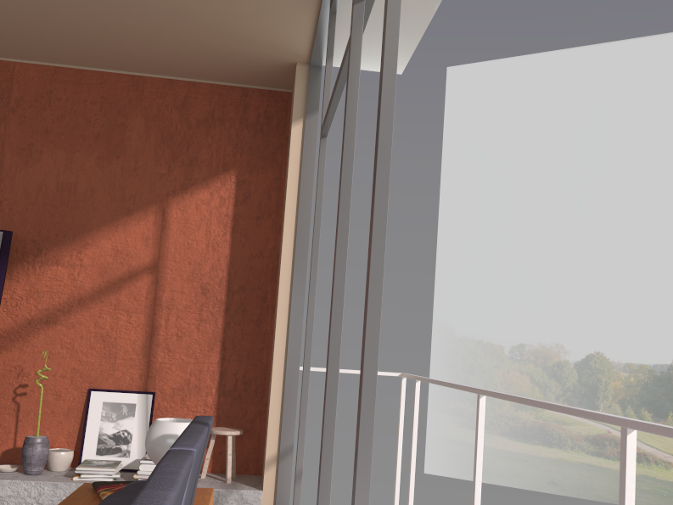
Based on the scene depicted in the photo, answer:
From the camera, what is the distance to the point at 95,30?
16.3 ft

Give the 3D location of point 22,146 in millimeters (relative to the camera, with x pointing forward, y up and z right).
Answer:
(5539, 767, -2271)

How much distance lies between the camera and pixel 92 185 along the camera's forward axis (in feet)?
18.2

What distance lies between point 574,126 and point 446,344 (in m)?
7.38

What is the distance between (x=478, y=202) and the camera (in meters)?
22.8

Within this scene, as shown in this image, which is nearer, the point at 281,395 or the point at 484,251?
the point at 281,395

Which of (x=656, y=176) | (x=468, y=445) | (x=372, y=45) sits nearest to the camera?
(x=372, y=45)

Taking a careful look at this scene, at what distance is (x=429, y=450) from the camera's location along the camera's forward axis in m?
22.5

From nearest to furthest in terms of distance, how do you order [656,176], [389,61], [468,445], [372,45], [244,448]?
1. [389,61]
2. [372,45]
3. [244,448]
4. [656,176]
5. [468,445]

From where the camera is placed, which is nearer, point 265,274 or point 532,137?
point 265,274

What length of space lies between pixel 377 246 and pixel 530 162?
21.1m

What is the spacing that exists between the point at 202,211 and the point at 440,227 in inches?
718

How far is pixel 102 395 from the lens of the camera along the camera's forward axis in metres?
5.37

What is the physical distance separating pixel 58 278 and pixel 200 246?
102 centimetres

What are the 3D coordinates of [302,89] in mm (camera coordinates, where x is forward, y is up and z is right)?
(5212, 1120, -232)

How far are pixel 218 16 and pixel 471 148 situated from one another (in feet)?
63.3

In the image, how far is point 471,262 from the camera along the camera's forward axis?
22.6 m

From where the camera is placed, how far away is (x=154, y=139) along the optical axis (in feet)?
18.5

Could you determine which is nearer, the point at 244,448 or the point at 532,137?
the point at 244,448

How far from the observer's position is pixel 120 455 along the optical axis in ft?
17.3

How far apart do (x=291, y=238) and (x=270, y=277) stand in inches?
24.8

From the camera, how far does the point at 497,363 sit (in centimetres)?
2170

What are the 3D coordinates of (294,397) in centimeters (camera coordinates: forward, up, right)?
(493, -95, -27)
